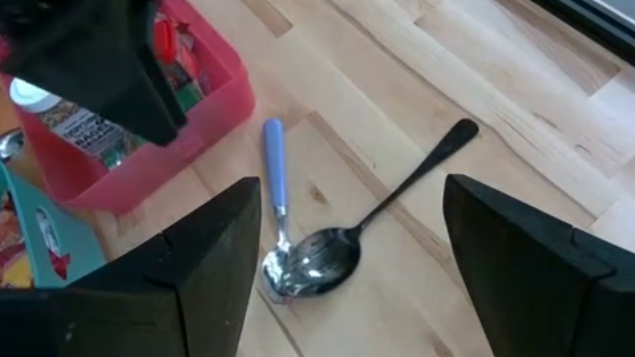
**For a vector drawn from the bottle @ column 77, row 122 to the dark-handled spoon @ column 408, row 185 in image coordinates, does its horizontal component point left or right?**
Right

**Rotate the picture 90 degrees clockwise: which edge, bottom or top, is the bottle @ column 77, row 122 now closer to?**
Top

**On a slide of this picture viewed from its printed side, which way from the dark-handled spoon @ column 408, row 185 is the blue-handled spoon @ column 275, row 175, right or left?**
Left

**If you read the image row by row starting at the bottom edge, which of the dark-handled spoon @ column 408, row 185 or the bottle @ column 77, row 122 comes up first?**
The dark-handled spoon

